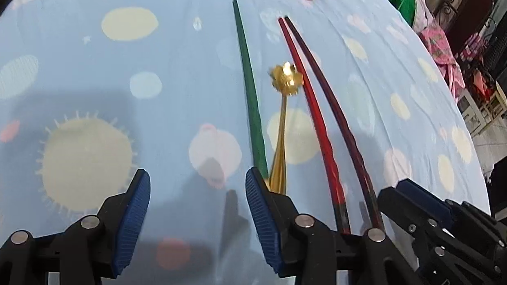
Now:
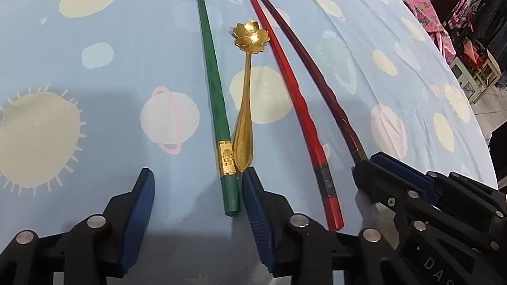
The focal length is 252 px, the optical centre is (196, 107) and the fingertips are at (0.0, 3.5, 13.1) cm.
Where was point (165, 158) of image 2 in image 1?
[211, 191]
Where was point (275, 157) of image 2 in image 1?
[302, 194]
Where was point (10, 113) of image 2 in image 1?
[57, 136]
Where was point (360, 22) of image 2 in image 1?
[381, 64]
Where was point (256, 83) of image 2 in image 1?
[290, 126]
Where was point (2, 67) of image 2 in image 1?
[45, 84]
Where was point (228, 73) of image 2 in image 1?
[266, 114]
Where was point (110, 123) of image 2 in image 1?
[160, 155]
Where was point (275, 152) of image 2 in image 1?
[303, 189]
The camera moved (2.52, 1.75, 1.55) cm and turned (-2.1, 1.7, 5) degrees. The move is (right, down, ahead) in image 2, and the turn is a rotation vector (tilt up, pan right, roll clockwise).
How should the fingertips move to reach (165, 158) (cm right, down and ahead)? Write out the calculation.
Same point in image 1: (211, 191)
Lens distortion: small
Corrected for the turn = (211, 191) rotated by (2.1, -1.7, -5) degrees = (210, 179)
Disparity in x = 210 - 165 = 45 px
Pixels from centre = 210 - 196 = 14 px
Depth = (focal length * move right - pixels from centre * move ahead) / disparity = (252 * 2.52 - 14 * 1.55) / 45 = (635.04 - 21.7) / 45 = 613.34 / 45 = 13.6 cm
Right of the camera = (x - centre x) * depth / focal length = (165 - 196) * 13.6 / 252 = -1.7 cm
Down from the camera = (y - centre y) * depth / focal length = (158 - 107) * 13.6 / 252 = 2.8 cm
Offset = (right, down, depth) - fingertips = (-1.7, 2.8, 13.6) - (0.0, 3.5, 13.1) = (-1.7, -0.7, 0.5) cm
Between the fingers? maybe
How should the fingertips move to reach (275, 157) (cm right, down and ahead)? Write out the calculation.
Same point in image 1: (302, 194)
Lens distortion: too large to triangulate
Estimated depth ≈ 13.8 cm
Right of the camera ≈ 4.5 cm
Down from the camera ≈ 2.9 cm
Offset = (right, down, depth) - fingertips = (4.5, 2.9, 13.8) - (0.0, 3.5, 13.1) = (4.5, -0.6, 0.7) cm
Between the fingers? maybe
